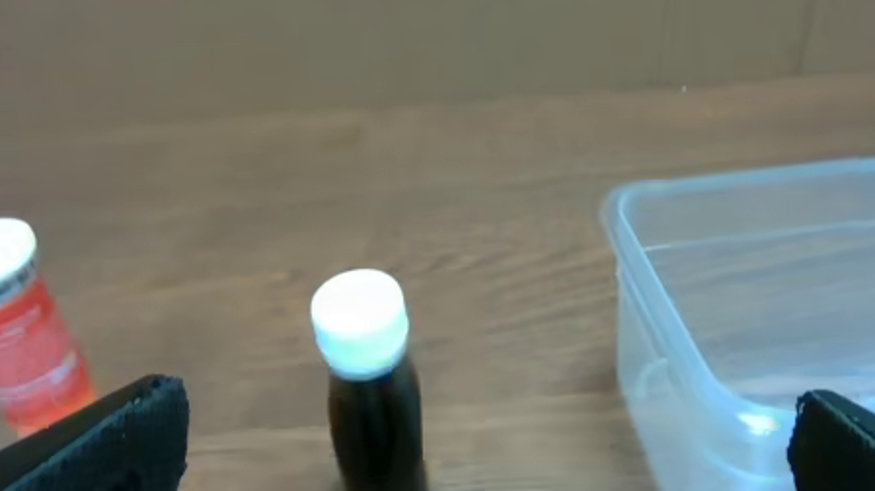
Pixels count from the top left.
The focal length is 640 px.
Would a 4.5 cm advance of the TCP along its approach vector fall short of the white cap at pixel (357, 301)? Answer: Yes.
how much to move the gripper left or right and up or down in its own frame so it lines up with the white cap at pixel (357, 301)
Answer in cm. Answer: Left 3.9 cm and down 4.5 cm.
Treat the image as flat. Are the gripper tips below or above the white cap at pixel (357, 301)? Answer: Below.
